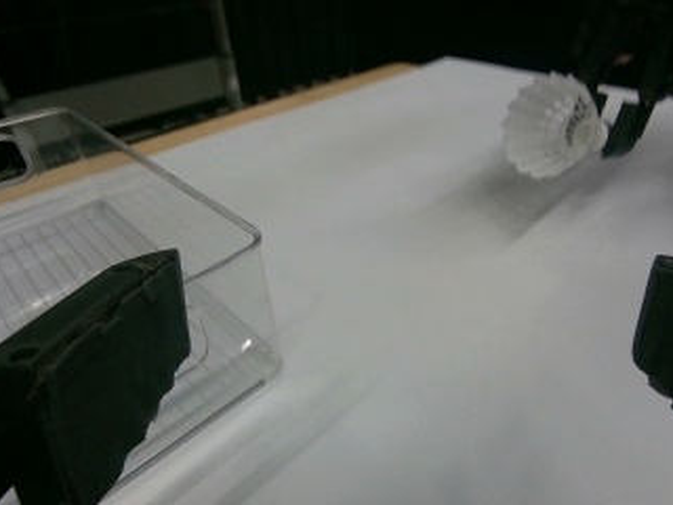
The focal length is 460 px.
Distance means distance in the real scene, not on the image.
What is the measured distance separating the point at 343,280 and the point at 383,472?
0.405 ft

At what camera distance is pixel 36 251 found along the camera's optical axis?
33.2cm

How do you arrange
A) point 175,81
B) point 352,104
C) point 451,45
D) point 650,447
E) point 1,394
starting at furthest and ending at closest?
1. point 175,81
2. point 451,45
3. point 352,104
4. point 650,447
5. point 1,394

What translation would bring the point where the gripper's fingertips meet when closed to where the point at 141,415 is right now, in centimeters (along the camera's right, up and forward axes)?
(-4.9, -1.9, -3.6)

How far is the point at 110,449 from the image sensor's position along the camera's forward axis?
6.9cm

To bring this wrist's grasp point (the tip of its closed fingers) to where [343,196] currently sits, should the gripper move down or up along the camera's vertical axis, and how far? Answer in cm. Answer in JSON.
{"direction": "up", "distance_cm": 5.3}

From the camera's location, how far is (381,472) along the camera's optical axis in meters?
0.184

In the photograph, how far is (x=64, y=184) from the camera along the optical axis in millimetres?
386

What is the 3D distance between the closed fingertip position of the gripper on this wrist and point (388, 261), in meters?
0.185

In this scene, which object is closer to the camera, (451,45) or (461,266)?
(461,266)

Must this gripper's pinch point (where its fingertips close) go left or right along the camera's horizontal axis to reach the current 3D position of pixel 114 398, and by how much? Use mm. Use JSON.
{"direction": "left", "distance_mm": 50}

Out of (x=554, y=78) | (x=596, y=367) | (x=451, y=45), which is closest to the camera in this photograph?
(x=596, y=367)

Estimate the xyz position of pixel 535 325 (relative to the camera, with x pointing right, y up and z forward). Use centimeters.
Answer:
(10.9, -4.0, 24.2)

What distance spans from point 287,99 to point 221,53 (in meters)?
1.518

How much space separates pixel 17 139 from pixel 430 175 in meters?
0.310

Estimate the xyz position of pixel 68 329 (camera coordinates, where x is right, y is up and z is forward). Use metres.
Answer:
(-0.036, -0.010, 0.064)

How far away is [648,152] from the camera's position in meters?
0.408

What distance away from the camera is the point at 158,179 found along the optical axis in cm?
25.0

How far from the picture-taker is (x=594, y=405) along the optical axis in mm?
200

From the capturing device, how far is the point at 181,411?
19.6 centimetres

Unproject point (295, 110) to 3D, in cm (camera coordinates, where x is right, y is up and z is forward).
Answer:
(-4.7, 16.7, 54.0)

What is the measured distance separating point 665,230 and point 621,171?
93mm

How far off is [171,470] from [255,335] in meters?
0.064

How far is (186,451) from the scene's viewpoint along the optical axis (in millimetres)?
199

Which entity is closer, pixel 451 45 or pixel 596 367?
pixel 596 367

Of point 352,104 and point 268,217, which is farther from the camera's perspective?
point 352,104

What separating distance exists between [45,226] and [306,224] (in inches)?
7.81
